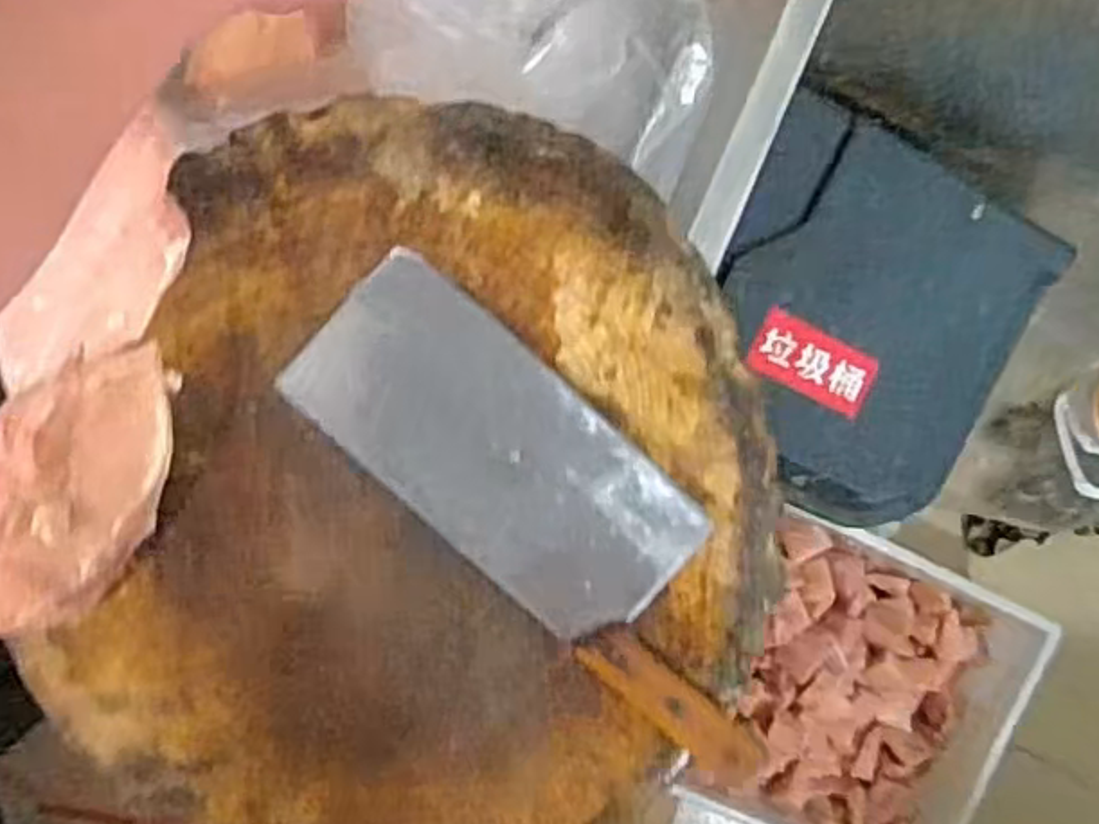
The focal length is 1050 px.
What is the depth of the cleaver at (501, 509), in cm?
57.4
